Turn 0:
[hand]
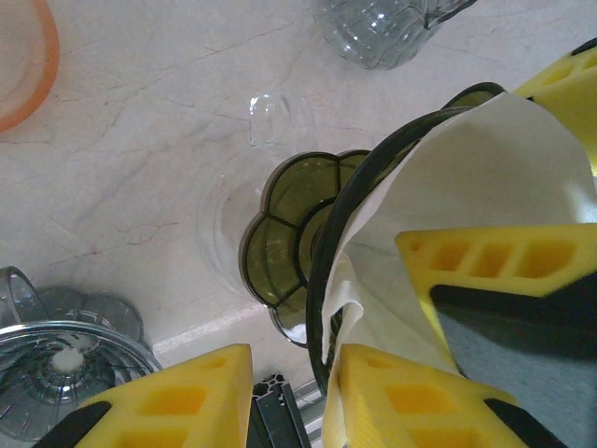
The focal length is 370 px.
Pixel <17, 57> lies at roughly 19.4 centimeters from the camera.
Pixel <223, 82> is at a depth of 24.0 centimeters.
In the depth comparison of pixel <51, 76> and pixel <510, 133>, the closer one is pixel <510, 133>.
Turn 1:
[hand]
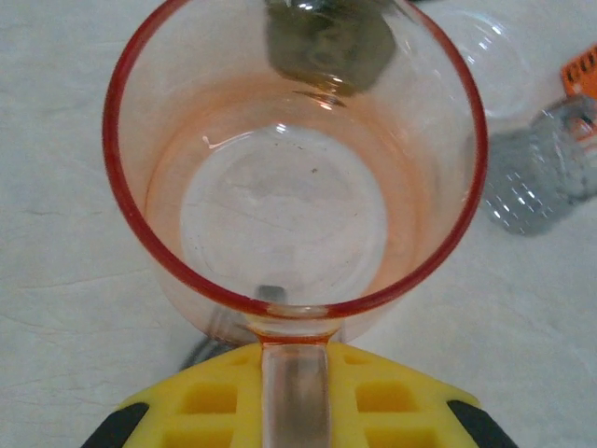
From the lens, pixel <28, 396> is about 22.9 centimeters away.
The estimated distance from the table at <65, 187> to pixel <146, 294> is 10.1 centimeters.
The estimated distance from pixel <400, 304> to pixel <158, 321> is 19.6 centimeters.
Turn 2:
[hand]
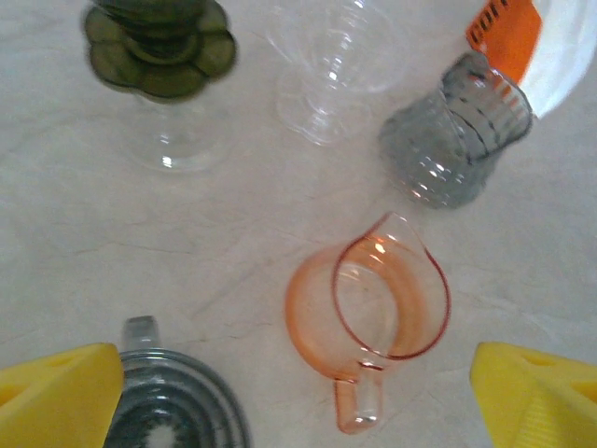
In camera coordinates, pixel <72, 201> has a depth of 28.5 centimeters.
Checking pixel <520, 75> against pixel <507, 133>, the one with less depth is pixel <507, 133>.
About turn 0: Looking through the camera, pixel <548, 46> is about 37.0 centimeters away.
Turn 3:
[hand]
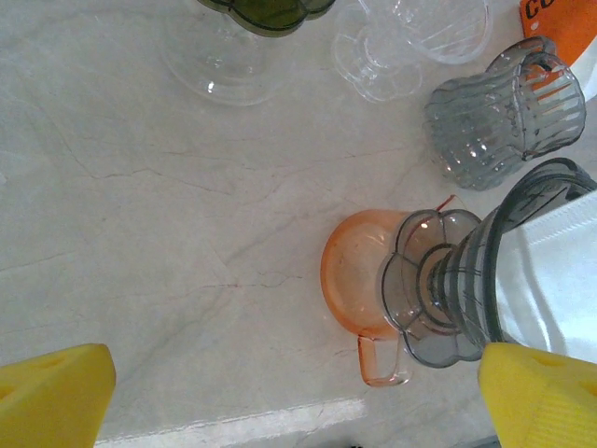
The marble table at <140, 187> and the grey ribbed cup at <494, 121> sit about 26.9 centimeters from each other.
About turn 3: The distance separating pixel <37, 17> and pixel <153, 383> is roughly 25.4 centimeters.
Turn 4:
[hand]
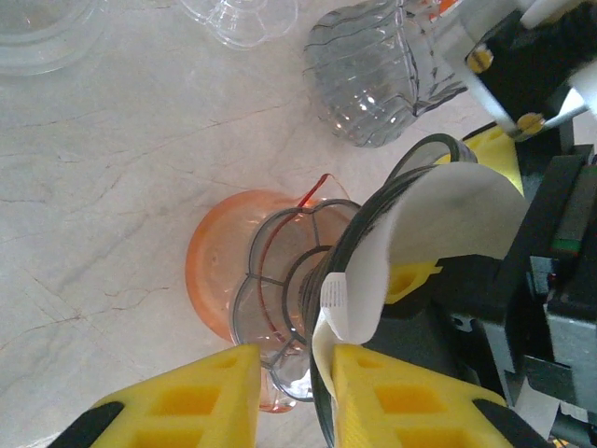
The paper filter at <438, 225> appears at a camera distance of 11.7 centimeters.
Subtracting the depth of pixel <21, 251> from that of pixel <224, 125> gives 5.8 centimeters.
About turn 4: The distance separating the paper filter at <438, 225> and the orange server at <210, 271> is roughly 16.3 centimeters.
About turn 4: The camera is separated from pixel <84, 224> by 21.0 centimeters.
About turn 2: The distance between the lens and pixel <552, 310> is 32.7 centimeters.
